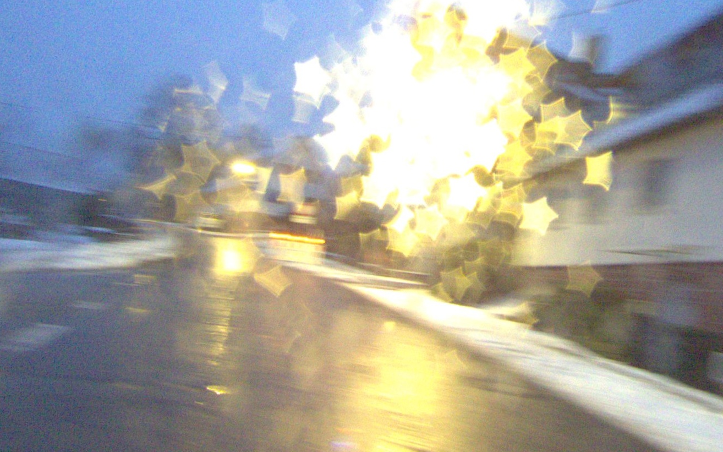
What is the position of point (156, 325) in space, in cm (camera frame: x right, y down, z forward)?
(-291, 137, 788)

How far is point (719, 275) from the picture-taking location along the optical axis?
8.87 m

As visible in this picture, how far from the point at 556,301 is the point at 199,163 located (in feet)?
238

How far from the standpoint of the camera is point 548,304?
11346mm

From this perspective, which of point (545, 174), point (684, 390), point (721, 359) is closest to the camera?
point (684, 390)

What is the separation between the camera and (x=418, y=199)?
85.3 feet

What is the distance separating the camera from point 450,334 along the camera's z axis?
10496 mm

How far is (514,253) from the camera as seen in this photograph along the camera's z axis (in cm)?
1520

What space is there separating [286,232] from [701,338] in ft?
67.8

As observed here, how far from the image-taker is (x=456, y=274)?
1579 cm

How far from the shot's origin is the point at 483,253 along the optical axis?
15.5m

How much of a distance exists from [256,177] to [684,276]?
4910cm

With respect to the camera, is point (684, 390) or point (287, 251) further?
point (287, 251)

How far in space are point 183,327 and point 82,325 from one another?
1.27 meters

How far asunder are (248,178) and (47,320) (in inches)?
1909

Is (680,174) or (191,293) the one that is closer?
(680,174)

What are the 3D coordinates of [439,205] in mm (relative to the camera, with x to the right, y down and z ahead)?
(2603, -657, 17863)

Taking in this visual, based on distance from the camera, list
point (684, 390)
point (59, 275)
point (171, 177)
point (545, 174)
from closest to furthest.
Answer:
point (684, 390)
point (59, 275)
point (545, 174)
point (171, 177)

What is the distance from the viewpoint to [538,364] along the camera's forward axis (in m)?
8.19

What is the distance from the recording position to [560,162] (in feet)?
46.2

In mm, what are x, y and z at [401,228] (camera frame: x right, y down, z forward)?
(2030, 152, 27054)

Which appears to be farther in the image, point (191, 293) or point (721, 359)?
point (191, 293)

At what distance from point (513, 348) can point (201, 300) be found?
616 cm
